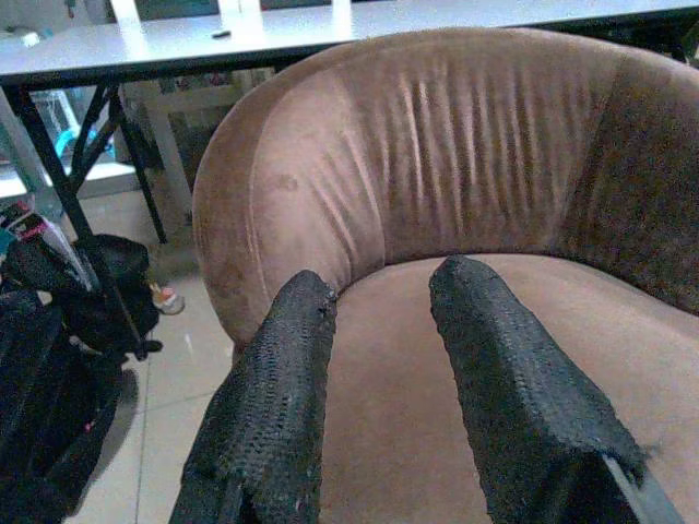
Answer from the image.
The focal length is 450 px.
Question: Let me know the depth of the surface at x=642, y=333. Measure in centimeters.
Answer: Around 62.4 cm.

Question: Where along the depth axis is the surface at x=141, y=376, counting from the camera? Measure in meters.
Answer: Around 1.116 m.

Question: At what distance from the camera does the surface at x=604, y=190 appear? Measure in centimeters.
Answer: Around 73.3 cm.

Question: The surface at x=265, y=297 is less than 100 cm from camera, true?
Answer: Yes.

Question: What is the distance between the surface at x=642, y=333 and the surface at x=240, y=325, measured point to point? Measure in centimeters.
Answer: Around 55.7 cm.

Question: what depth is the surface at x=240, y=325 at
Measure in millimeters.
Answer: Around 591 mm.

